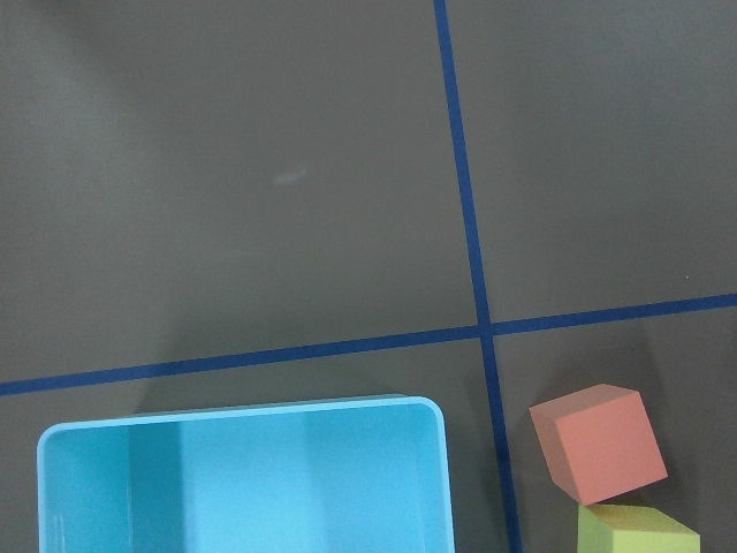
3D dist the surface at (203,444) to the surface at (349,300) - 0.158 m.
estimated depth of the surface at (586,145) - 0.442 m.
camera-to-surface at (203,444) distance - 0.412 m.
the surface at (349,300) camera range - 0.428 m.
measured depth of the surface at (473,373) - 0.423 m.
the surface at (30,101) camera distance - 0.439 m.
